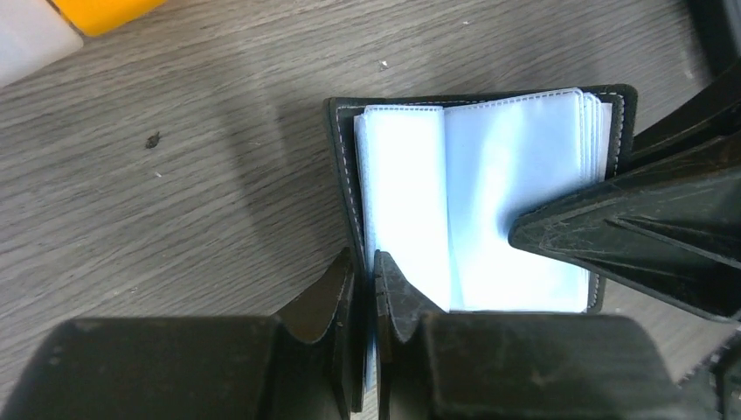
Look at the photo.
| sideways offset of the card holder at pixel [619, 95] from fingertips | right: 87 mm |
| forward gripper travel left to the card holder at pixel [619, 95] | 28 mm |
